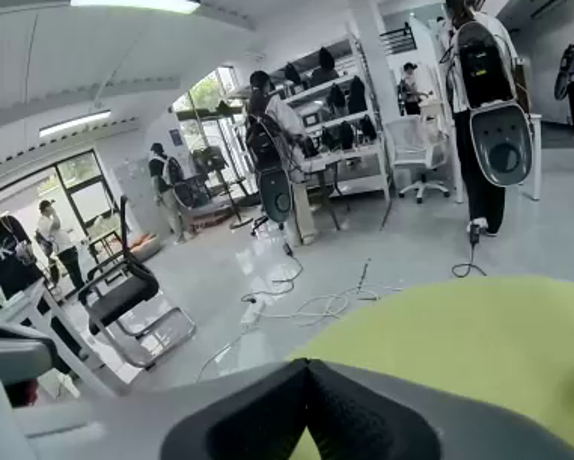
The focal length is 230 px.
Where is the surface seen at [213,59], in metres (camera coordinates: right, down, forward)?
(-1.268, -2.856, 3.340)

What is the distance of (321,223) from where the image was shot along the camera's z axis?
2.434 meters

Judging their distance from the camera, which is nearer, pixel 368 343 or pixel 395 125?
pixel 368 343

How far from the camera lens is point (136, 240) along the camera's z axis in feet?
13.207

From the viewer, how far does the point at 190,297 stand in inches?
74.04

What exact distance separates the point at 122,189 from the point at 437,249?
5383mm

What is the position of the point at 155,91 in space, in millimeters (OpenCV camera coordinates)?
(-2299, -2431, 3452)

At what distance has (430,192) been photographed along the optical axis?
226.1cm

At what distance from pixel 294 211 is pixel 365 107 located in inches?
53.88

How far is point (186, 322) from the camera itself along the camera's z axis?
1544 mm

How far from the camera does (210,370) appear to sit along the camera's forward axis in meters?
1.054

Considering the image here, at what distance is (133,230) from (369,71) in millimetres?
5206

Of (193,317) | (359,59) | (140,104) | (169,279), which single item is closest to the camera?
(193,317)

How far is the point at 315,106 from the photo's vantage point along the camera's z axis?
2.527 metres

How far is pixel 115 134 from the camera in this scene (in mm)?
4094

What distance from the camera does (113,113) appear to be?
11.940 ft

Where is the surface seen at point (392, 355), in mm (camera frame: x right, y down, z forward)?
(100, 120, 185)

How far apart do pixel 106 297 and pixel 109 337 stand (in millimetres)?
285

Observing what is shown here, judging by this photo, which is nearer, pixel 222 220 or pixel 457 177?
pixel 457 177

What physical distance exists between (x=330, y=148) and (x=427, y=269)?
1658mm

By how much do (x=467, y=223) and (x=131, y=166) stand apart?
18.632 ft

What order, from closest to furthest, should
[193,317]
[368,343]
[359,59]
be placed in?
[368,343], [193,317], [359,59]
